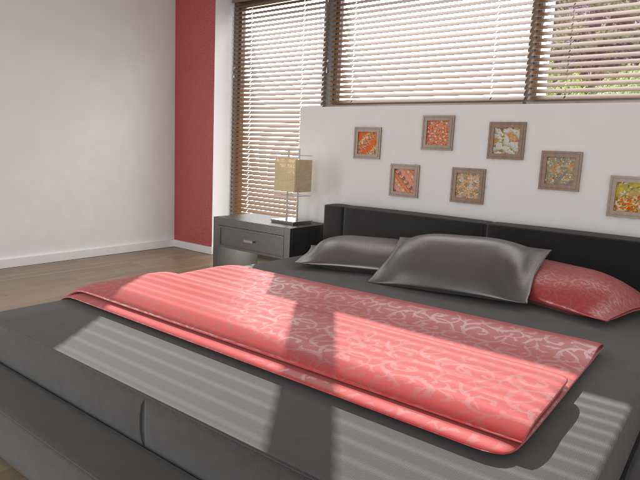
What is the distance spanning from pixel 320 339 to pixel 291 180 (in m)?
2.08

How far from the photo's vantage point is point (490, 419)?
119 centimetres

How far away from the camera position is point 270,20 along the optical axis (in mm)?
4300

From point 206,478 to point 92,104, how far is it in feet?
12.2

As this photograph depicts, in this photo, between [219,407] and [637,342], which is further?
[637,342]

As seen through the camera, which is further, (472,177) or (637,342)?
(472,177)

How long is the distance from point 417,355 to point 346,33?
9.93 ft

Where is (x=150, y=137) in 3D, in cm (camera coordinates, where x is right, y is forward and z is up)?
(-142, 467, 86)

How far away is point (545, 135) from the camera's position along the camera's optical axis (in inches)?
114

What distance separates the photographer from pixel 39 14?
3824 millimetres

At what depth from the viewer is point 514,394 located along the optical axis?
1.30 meters

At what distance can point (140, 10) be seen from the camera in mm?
4434

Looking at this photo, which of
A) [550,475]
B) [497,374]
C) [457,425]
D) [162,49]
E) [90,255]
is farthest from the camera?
[162,49]

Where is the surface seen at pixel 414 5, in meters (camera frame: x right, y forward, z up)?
(0.61, 3.55, 1.50)

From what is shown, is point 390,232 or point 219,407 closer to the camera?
point 219,407

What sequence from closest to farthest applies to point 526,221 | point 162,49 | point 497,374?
point 497,374, point 526,221, point 162,49

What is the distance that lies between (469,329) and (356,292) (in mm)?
522

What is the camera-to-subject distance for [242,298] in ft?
6.60

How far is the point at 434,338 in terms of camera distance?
1.74 metres

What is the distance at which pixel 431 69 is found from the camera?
11.8 feet

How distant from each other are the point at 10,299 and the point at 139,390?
2214 mm

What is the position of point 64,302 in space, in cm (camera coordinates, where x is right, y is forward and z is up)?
(-94, 203, -23)

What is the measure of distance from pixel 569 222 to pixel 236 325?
6.42ft
